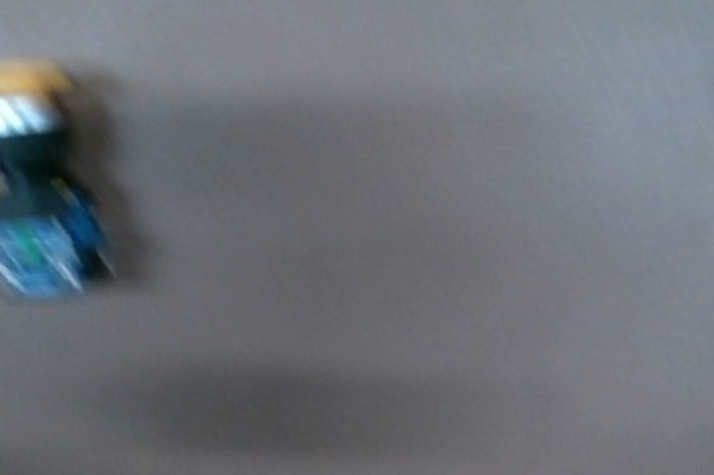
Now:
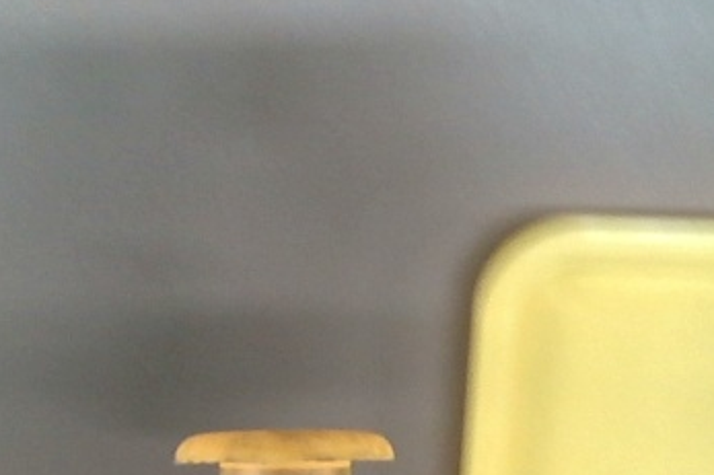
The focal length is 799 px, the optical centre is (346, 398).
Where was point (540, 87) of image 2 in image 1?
out of view
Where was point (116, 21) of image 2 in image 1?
[565, 247]
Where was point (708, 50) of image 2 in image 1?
out of view
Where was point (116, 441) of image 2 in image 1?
out of view
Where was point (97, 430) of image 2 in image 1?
out of view
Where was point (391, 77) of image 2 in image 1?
out of view
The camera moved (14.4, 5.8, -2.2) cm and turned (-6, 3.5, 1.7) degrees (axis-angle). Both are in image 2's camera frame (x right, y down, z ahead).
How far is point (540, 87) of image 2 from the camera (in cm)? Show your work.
Same point in image 1: out of view, so can't triangulate
Depth ≈ 29.0 cm
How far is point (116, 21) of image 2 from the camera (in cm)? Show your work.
Same point in image 1: (565, 247)
Lens distortion: small
Without the rotation = (565, 247) rotated by (6, -3.5, -1.7) degrees = (512, 155)
Shift in x = 512 − 116 = 396 px
Pixels from centre = 512 − 346 = 166 px
Depth = (focal length × move right − pixels from centre × move ahead) / shift = (799 × 14.4 − 166 × (-2.2)) / 396 = (11505.6 − (-365.2)) / 396 = 11870.8 / 396 = 30.0 cm
